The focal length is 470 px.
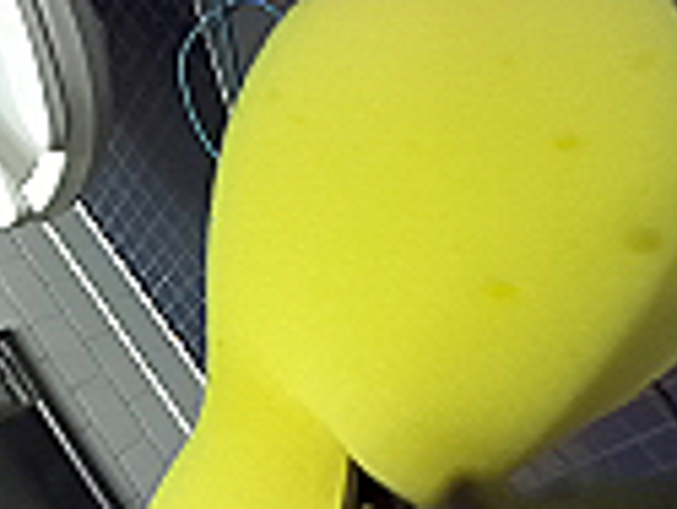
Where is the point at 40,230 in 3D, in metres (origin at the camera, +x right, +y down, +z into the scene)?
(-0.704, -0.058, 1.084)

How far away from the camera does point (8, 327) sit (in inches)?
35.55

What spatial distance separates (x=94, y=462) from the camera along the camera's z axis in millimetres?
844

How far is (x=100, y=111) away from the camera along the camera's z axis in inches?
21.14

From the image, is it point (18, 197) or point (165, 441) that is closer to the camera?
point (18, 197)

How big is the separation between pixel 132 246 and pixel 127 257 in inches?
1.74

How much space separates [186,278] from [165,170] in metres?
0.239

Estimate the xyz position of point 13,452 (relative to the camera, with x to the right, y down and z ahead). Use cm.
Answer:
(-56.0, 34.1, 78.3)

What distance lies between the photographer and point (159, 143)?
0.978m

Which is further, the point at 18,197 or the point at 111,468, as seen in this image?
the point at 111,468

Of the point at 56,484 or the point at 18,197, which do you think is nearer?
the point at 18,197

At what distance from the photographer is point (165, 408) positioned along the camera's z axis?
0.996 metres

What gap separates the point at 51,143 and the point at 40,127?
2.3 centimetres

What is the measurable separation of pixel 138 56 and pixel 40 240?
1.583 ft

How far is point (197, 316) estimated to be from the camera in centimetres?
105.0

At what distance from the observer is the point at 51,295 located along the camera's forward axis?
3.287ft

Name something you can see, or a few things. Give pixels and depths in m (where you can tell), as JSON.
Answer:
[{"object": "bright yellow sponge", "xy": [473, 246]}, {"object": "dark blue tiled floor", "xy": [154, 203], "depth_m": 1.031}]

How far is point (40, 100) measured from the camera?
49.4cm
